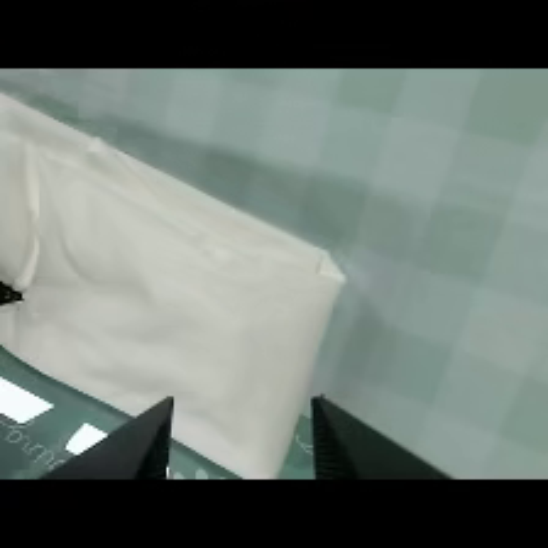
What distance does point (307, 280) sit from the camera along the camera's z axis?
349 millimetres

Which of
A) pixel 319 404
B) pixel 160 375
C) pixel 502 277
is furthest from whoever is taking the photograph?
pixel 160 375

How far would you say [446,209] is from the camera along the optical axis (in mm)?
319

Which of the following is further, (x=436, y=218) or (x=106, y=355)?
(x=106, y=355)

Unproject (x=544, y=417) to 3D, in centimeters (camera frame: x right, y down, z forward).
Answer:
(16.7, 6.1, 30.7)

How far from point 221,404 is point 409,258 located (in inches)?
6.23

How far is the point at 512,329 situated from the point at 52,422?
36.6cm

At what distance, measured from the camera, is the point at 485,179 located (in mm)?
309

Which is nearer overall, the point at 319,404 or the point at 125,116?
the point at 319,404

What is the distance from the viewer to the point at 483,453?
1.062 feet

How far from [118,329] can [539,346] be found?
27.4 centimetres

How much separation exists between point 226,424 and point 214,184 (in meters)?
0.165

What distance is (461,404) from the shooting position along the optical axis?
1.068ft

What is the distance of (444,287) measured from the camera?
324 millimetres

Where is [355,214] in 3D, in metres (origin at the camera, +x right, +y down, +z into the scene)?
(0.072, -0.055, 0.341)

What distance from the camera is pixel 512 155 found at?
302mm

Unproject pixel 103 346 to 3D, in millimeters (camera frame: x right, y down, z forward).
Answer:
(-101, 31, 422)

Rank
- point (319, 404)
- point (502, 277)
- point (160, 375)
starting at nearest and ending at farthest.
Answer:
point (319, 404)
point (502, 277)
point (160, 375)

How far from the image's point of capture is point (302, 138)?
0.350 meters

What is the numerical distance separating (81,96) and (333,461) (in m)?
0.355

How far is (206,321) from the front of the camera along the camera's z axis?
379mm

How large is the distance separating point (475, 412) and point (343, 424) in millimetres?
189

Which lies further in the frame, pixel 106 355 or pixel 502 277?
pixel 106 355
